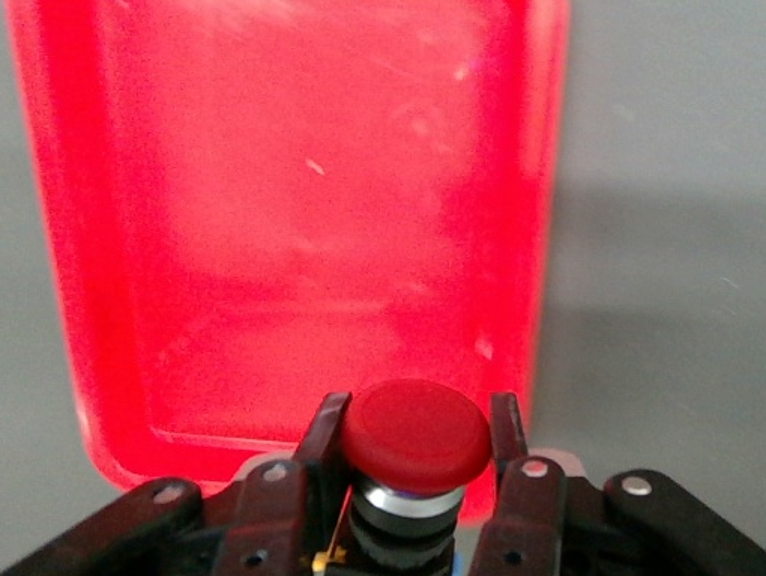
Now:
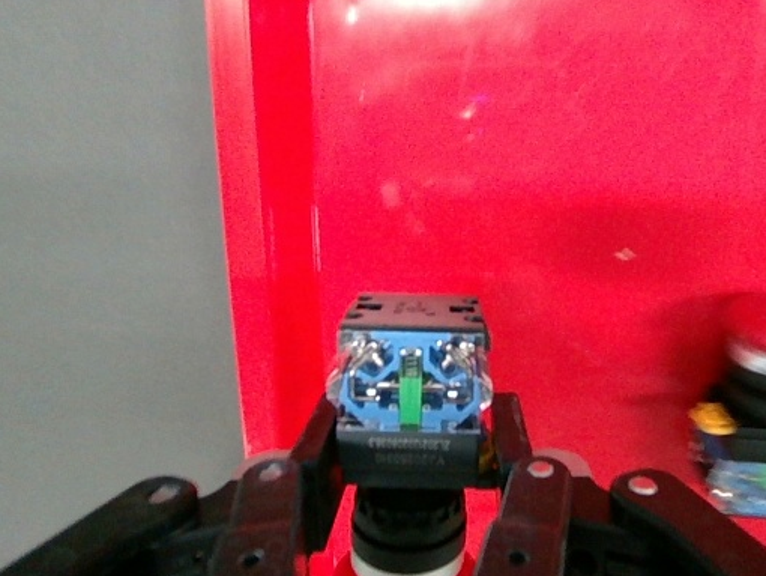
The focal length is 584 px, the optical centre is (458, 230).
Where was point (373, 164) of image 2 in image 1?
[144, 109]
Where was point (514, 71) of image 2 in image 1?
[232, 47]
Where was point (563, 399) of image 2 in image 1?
[289, 278]
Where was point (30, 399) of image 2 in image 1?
out of view
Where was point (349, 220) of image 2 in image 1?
[131, 147]
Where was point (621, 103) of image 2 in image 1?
[304, 71]
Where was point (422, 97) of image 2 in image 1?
[173, 63]
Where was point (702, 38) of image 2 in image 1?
[353, 29]
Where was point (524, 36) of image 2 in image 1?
[236, 24]
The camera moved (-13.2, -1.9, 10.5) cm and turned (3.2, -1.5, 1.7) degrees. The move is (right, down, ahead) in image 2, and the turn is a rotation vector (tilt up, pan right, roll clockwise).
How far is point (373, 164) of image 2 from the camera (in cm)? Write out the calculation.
In image 1: (144, 109)
Lens distortion: small
With the camera's turn undone = (144, 109) rotated by (-3.2, 1.5, -1.7) degrees = (163, 153)
Disparity in x = 163 − 373 = -210 px
Pixels from centre = 163 − 458 = -295 px
Depth = (focal length × move right − pixels from centre × move ahead) / disparity = (584 × (-13.2) − (-295) × 10.5) / (-210) = (-7708.8 − (-3097.5)) / (-210) = -4611.3 / (-210) = 22.0 cm
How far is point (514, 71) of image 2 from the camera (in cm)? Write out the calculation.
In image 1: (232, 47)
Lens distortion: small
With the camera's turn undone = (232, 47) rotated by (-3.2, 1.5, -1.7) degrees = (248, 90)
Disparity in x = 248 − 514 = -266 px
Pixels from centre = 248 − 458 = -210 px
Depth = (focal length × move right − pixels from centre × move ahead) / disparity = (584 × (-13.2) − (-210) × 10.5) / (-266) = (-7708.8 − (-2205)) / (-266) = -5503.8 / (-266) = 20.7 cm
